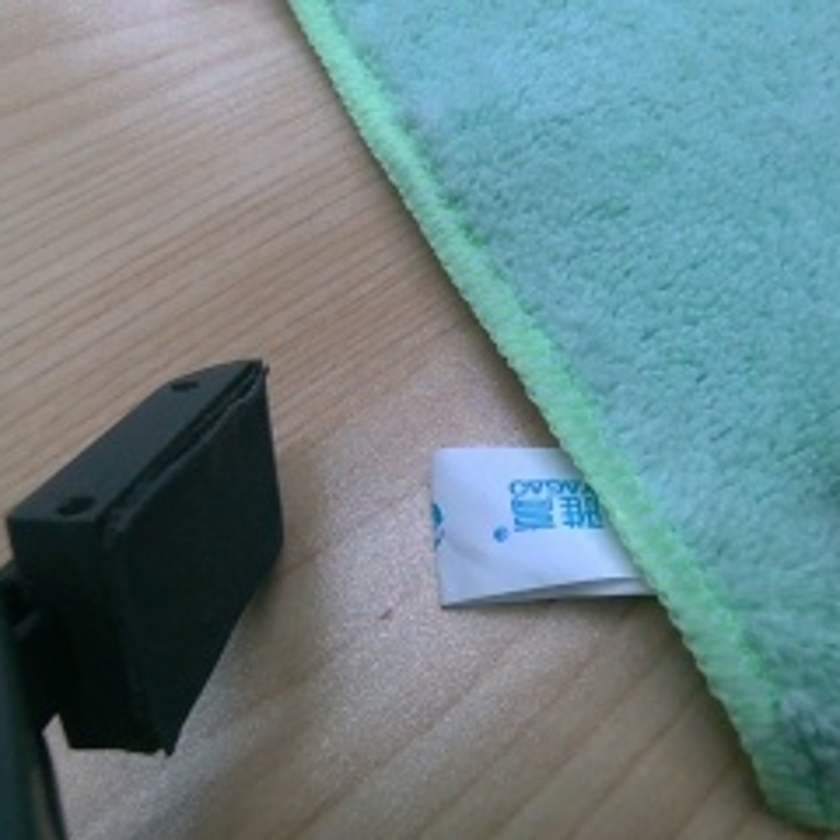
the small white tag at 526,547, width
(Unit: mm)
23 mm
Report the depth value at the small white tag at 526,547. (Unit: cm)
9.8 cm
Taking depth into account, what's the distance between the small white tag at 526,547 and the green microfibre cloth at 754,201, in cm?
6.2 cm
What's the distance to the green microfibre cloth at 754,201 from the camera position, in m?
0.114 m
